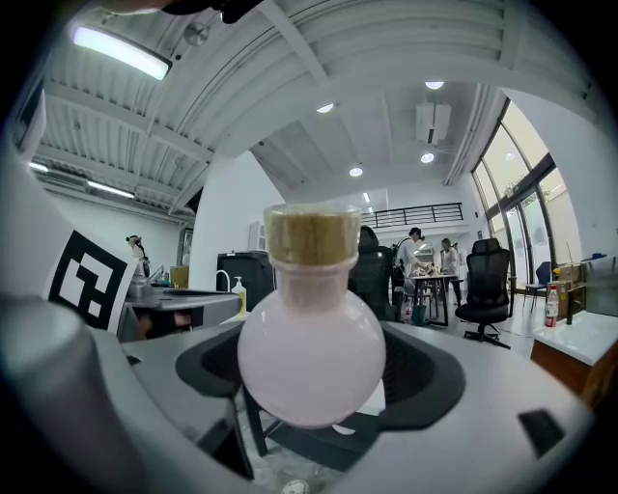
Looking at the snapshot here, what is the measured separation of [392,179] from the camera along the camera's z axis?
535.6 centimetres

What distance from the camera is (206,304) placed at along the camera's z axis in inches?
4.64

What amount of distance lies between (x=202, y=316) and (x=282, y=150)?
645.8cm

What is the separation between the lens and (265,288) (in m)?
1.49

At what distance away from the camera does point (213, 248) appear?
1556mm

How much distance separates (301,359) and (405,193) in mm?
7072

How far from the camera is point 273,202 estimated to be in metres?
3.57

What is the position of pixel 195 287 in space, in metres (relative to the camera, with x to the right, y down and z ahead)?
(-1.263, 0.399, 1.330)

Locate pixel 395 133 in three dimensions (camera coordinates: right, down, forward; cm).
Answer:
(291.4, -404.7, 380.9)

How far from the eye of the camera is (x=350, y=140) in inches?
177.81

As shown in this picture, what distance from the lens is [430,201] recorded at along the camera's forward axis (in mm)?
4885

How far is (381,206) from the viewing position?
5953 millimetres

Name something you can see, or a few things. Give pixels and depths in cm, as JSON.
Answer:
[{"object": "bottle", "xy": [311, 356], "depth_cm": 4.8}]

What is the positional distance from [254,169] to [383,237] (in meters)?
5.08

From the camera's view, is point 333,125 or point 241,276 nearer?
point 241,276

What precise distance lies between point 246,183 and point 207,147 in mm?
1145

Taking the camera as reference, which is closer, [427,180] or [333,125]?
[333,125]

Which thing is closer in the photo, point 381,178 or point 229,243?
point 229,243
